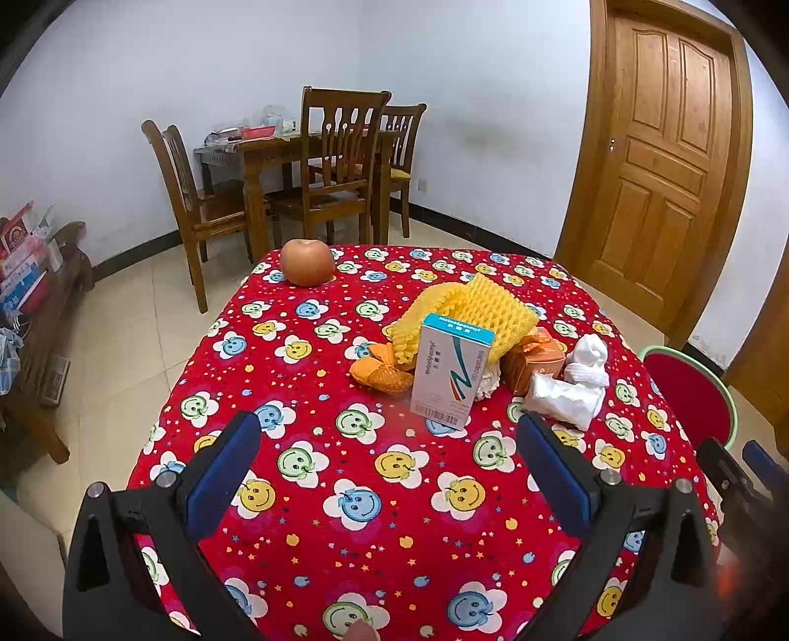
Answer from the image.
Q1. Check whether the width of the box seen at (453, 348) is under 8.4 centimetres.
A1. yes

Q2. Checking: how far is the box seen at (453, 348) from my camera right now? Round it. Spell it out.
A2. twenty centimetres

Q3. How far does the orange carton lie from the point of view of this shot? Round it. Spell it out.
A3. twenty-five centimetres

